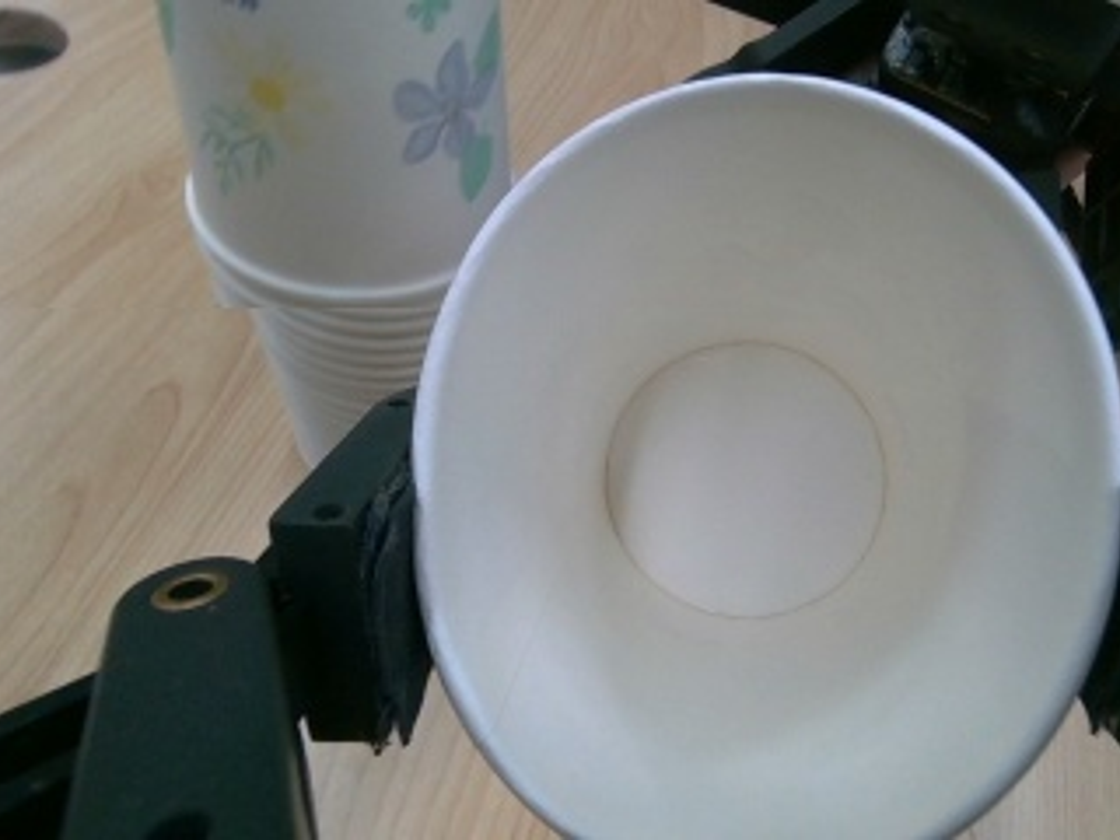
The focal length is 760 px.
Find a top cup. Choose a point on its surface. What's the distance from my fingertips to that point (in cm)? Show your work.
Where the fingertips would meet: at (712, 463), depth ≈ 11.2 cm
Top cup: at (341, 96), depth ≈ 13.2 cm
Ahead = object depth − fingertip depth = 13.2 − 11.2 = 2.0 cm
Right of the fingertips ≈ -6.3 cm
Down from the fingertips ≈ -6.3 cm
Straight-line distance = √(ahead² + right² + down²) = √(2.0² + (-6.3)² + (-6.3)²) = 9.1 cm
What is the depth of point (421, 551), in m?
0.079
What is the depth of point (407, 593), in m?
0.079
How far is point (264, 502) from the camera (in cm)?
23.3
